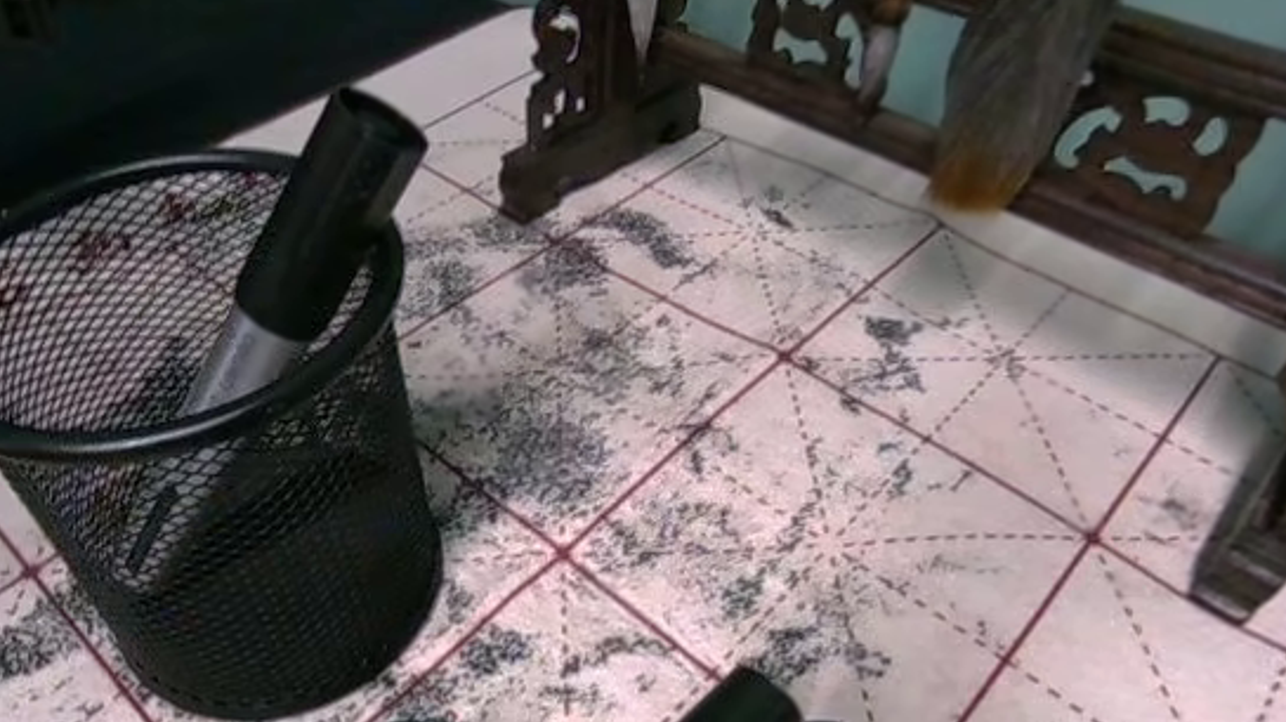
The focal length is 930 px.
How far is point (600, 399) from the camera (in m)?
0.284
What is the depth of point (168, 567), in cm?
17.7
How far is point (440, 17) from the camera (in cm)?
47.0
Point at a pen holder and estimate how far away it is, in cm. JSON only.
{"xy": [175, 461], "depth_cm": 15.6}
